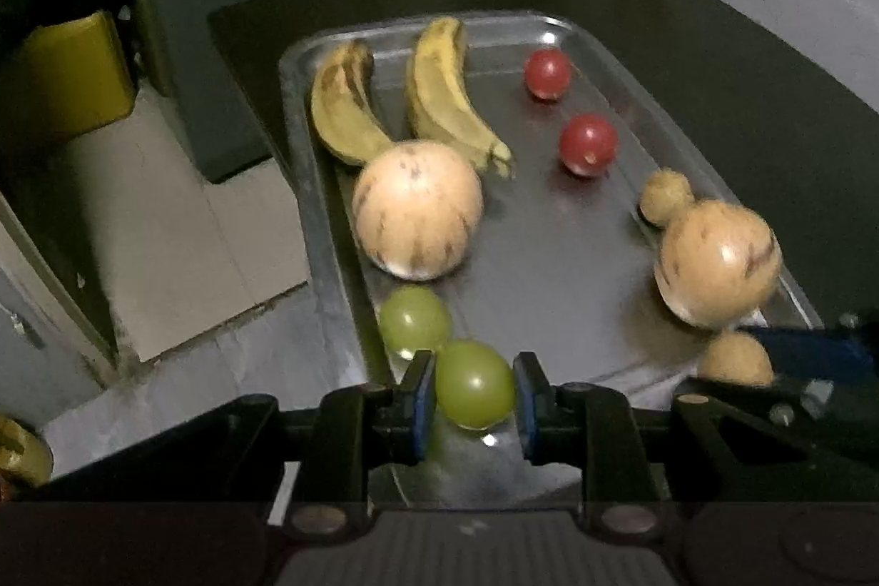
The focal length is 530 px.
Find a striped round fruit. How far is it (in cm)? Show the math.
Location: (419, 204)
Edges: (388, 272), (442, 143)
Size in pixels = sqrt((442 - 388)**2 + (272 - 143)**2) = 140 px
True size ~ 5.3 cm
Distance from the camera = focal length * true size / size in pixels = 530 * 5.3 / 140 = 20.1 cm
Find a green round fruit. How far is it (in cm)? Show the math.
Location: (474, 385)
Edges: (475, 341), (475, 429)
Size in pixels = 429 - 341 = 88 px
True size ~ 2.7 cm
Distance from the camera = focal length * true size / size in pixels = 530 * 2.7 / 88 = 16.3 cm
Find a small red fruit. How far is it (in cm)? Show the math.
Location: (546, 69)
Edges: (524, 74), (571, 74)
Size in pixels = 571 - 524 = 47 px
True size ~ 2.7 cm
Distance from the camera = focal length * true size / size in pixels = 530 * 2.7 / 47 = 30.4 cm
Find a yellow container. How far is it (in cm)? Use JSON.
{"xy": [66, 82], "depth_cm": 112.5}
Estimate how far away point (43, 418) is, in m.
0.757
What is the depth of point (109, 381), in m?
0.853
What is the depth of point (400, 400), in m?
0.115
